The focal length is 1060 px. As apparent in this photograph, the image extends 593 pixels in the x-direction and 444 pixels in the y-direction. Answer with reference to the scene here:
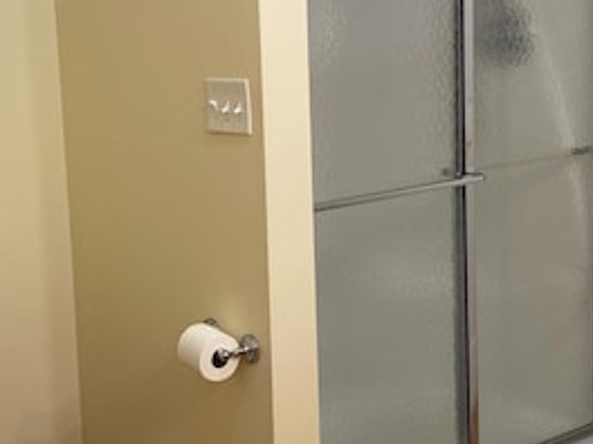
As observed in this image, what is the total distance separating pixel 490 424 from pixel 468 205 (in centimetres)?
61

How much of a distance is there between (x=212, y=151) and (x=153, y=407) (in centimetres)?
71

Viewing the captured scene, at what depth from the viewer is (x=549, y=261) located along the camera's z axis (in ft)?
9.52

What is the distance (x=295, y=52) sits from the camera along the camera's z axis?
2055 millimetres

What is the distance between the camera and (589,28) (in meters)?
2.84

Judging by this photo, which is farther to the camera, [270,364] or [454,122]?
[454,122]

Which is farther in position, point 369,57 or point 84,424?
point 84,424

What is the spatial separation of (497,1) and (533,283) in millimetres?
775

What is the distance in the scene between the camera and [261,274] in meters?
2.12

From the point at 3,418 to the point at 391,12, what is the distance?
56.2 inches

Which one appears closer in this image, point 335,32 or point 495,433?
point 335,32

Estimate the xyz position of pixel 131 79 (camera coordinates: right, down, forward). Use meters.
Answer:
(-0.38, -0.33, 2.40)

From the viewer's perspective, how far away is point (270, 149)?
2.04m

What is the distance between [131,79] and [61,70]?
366 mm

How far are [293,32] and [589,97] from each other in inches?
45.5

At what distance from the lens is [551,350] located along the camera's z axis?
9.68ft

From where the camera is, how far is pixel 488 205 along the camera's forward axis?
8.94ft

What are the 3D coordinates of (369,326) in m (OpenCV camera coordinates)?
(0.17, 0.25, 2.54)

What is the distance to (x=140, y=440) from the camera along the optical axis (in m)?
2.62

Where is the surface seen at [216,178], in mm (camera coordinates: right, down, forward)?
(-165, -91, 2187)

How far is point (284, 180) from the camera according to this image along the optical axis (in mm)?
2075
